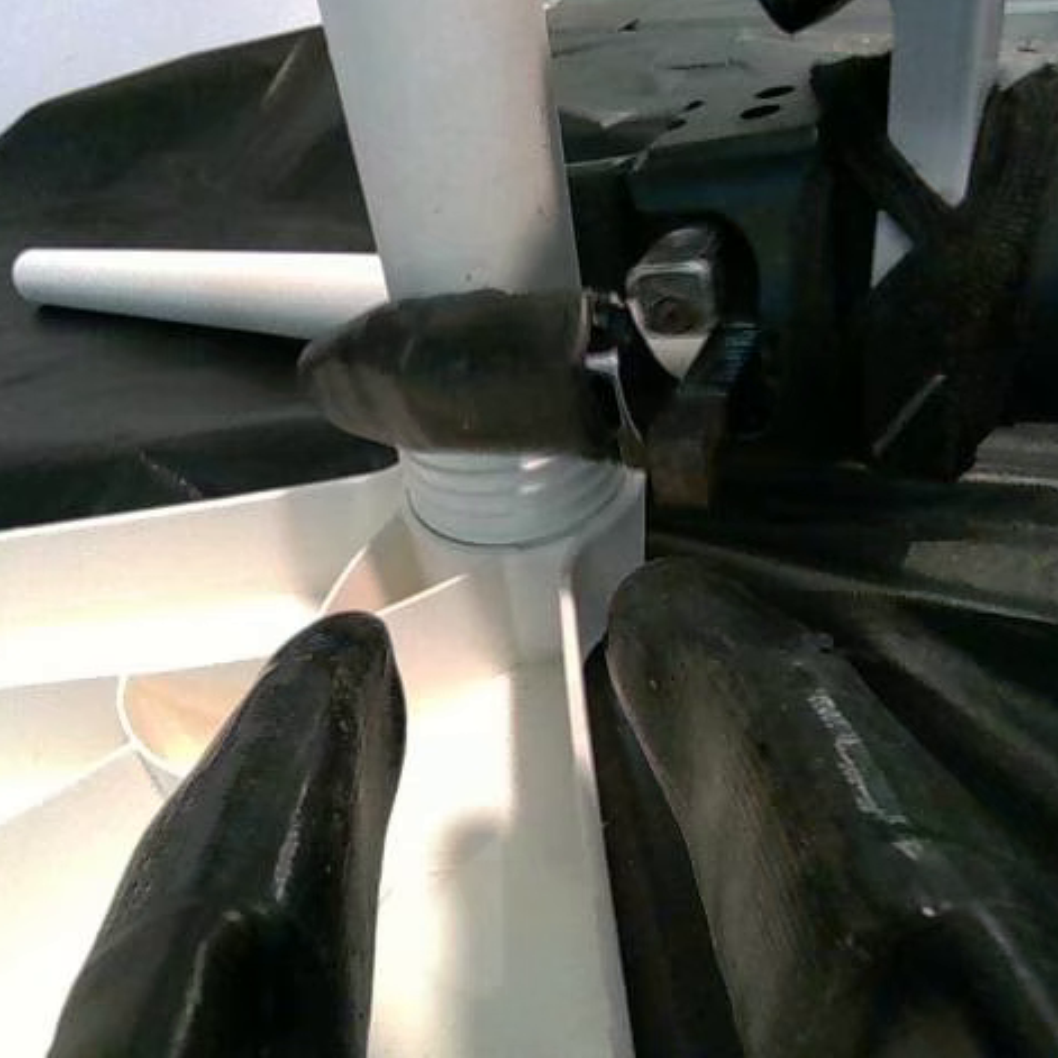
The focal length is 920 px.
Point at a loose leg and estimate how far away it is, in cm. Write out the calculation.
Pixel: (198, 290)
Edge pixels: (199, 325), (200, 251)
Span in the image = √((200 - 199)² + (325 - 251)²) = 74 px
Physical span ≈ 2.9 cm
Depth = focal length · physical span / span in the image = 920 · 2.9 / 74 = 36.1 cm
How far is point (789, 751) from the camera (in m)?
0.066
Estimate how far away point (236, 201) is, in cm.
44.8
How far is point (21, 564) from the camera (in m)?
0.222
